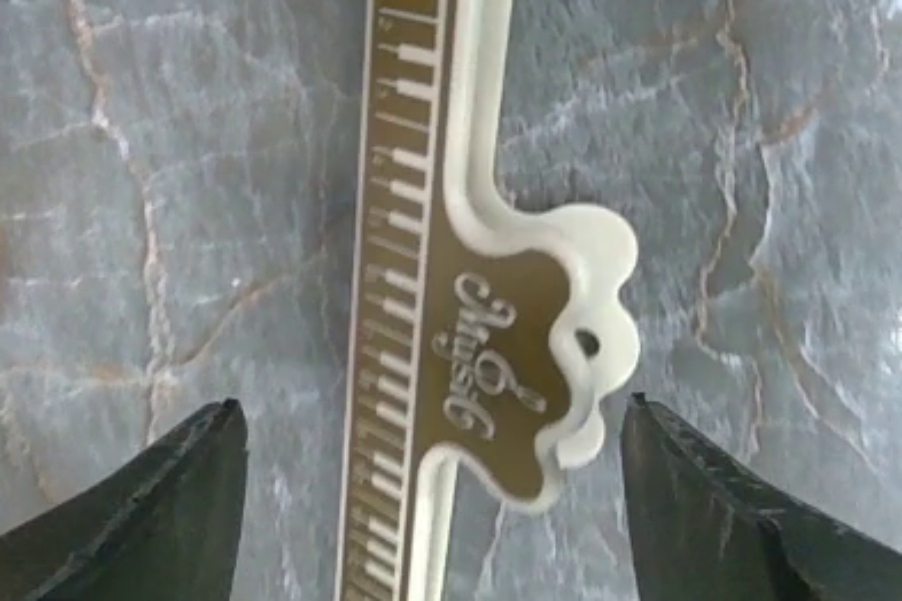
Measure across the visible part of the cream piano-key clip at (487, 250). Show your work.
Actual size ≈ 4.4 cm
Endpoints: (357, 244), (637, 259)
Size in pixels = √((637 - 357)² + (259 - 244)²) = 280 px
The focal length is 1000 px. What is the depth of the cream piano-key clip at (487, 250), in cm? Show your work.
Depth = focal length × actual size / size in pixels = 1000 × 4.4 / 280 = 15.7 cm
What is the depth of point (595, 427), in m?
0.165
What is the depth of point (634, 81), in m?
0.145
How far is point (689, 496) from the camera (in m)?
0.110
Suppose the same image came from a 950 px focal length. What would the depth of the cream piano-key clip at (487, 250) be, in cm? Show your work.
Depth = focal length × actual size / size in pixels = 950 × 4.4 / 280 = 14.9 cm
